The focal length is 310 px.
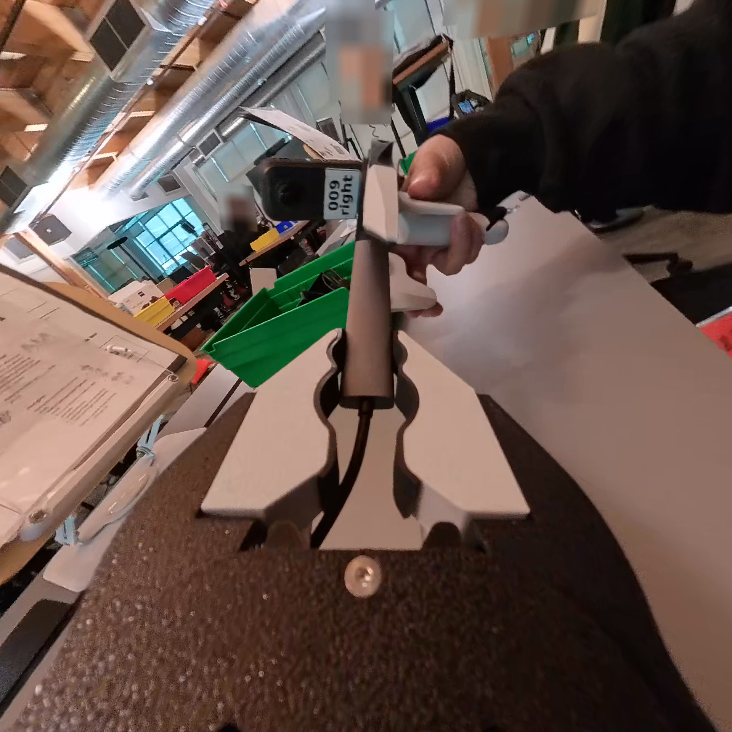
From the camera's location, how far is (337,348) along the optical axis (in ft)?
0.398

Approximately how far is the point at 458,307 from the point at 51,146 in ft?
17.961

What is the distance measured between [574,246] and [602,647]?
43.1 centimetres

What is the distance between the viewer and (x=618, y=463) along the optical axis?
0.585 ft

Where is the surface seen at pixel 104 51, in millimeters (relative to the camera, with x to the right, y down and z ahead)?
(-2407, -2894, 2824)

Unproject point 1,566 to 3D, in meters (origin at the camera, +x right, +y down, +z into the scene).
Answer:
(-0.309, 0.170, 0.260)

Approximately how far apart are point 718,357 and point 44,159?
584.9cm

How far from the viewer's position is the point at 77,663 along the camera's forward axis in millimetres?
44

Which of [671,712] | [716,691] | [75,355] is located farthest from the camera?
[75,355]

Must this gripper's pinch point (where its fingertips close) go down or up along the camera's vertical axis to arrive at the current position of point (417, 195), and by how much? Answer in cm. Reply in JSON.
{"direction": "up", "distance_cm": 10.2}

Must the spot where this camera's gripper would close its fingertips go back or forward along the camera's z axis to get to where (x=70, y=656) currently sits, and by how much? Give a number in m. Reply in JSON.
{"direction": "back", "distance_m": 0.107}

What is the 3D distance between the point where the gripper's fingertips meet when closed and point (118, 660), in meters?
0.128

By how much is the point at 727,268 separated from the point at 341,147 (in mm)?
1298

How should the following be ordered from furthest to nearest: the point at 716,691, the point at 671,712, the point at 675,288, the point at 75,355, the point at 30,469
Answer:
the point at 75,355 > the point at 675,288 > the point at 30,469 > the point at 716,691 > the point at 671,712

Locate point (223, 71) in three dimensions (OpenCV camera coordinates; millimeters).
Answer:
(-2127, -4387, 4575)

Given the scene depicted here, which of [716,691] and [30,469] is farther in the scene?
[30,469]

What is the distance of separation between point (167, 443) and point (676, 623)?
2.020 feet

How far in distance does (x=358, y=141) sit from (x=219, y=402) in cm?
448.0

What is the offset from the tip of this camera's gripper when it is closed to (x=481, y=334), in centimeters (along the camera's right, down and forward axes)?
(12.5, -2.0, 17.9)

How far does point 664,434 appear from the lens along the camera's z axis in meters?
0.177

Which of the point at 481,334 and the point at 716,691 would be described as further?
the point at 481,334

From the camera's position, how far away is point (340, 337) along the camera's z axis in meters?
0.126

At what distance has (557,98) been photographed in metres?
0.240

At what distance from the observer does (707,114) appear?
22.2 centimetres

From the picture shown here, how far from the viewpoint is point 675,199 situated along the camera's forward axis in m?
0.266

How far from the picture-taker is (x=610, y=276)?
29.8 cm

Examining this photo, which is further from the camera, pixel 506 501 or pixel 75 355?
pixel 75 355
